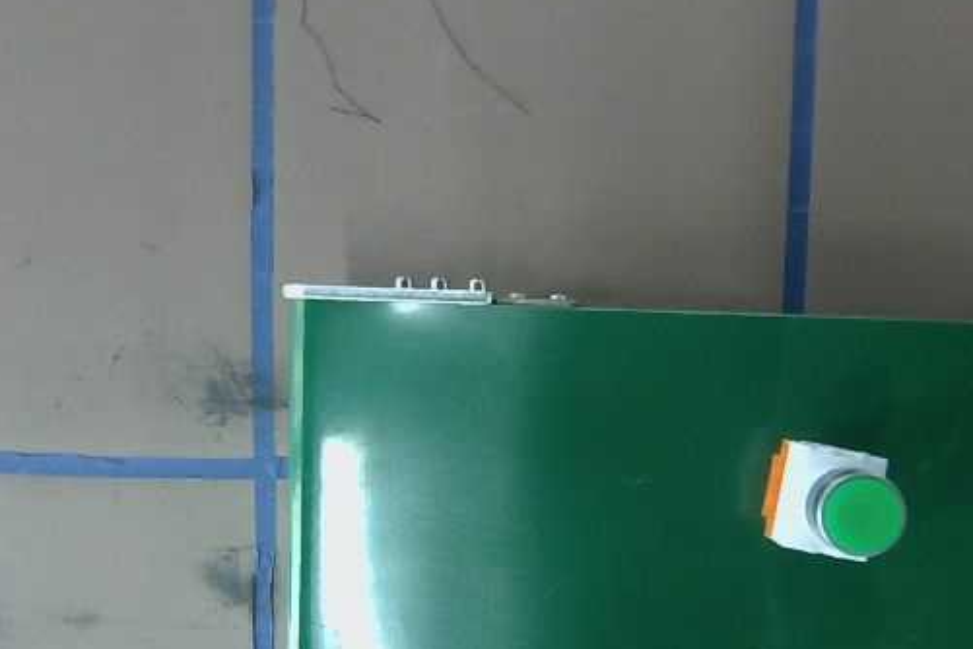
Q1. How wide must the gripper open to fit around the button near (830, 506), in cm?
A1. 2.8 centimetres

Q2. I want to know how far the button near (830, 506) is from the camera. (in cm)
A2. 30.1 centimetres

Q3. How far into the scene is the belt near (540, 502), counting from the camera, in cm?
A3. 35.1 centimetres

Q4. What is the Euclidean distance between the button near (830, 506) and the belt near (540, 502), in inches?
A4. 4.2 inches

